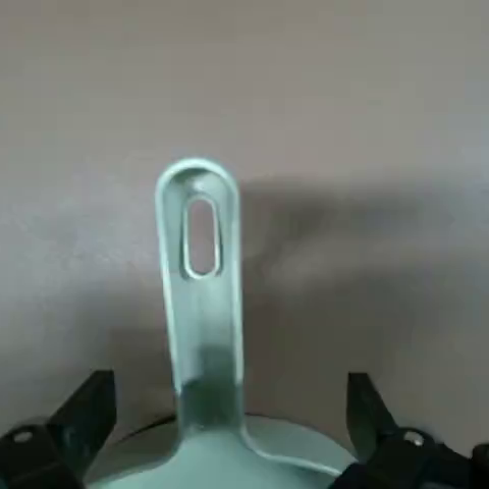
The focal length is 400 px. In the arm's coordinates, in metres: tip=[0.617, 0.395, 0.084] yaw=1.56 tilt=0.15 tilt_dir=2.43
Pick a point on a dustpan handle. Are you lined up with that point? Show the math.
Dustpan handle: pixel (202, 303)
Spot straight below the gripper: (232, 364)
Offset right in the picture ≈ -0.013 m
Offset up in the picture ≈ 0.028 m
Picture right, in the arm's axes = (cos(yaw), sin(yaw)) = (cos(1.56), sin(1.56)) = (0.011, 1.000)
Picture up, in the arm's axes = (-sin(yaw), cos(yaw)) = (-1.000, 0.011)
Move = offset right × picture right + offset up × picture up = -0.013 × (0.011, 1.000) + 0.028 × (-1.000, 0.011) = (-0.028, -0.013) m
New position = tip + move = (0.617, 0.395) + (-0.028, -0.013) = (0.589, 0.382) m
Length of the move = √((-0.028)² + (-0.013)²) = 0.031 m
Lined up (within 0.02 m)? 0.031 ≥ 0.02, so no
